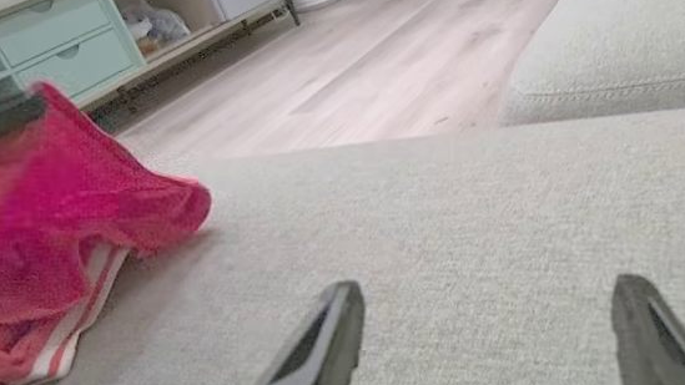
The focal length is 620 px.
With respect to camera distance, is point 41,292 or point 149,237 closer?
point 41,292

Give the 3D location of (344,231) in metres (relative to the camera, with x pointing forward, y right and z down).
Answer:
(0.308, 0.002, 0.019)

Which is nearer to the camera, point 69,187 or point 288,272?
point 288,272

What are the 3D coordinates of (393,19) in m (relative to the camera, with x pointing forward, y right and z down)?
(2.565, 0.214, -0.695)

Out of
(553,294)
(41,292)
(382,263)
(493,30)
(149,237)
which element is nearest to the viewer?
(553,294)

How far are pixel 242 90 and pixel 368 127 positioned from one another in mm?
875

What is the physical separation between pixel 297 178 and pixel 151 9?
8.230 ft

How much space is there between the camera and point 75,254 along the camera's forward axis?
32.2 centimetres

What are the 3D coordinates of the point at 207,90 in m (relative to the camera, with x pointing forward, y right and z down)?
(2.510, -0.483, -0.375)

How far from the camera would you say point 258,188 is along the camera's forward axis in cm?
41.4

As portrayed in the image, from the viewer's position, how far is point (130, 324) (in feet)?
0.999

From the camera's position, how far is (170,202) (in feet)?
1.169

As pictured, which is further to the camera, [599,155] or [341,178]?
[341,178]

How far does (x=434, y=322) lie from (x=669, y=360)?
0.143m

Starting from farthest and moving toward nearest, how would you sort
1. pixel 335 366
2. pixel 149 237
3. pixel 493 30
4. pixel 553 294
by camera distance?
pixel 493 30, pixel 149 237, pixel 553 294, pixel 335 366

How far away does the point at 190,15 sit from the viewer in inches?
110.53

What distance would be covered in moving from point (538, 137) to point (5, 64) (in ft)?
6.734

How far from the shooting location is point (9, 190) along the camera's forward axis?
305 mm

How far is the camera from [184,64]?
311.5 cm

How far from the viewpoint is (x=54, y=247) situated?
318mm

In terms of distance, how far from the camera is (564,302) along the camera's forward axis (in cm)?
19.7

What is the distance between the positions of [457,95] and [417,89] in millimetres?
166

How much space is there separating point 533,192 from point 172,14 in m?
2.660
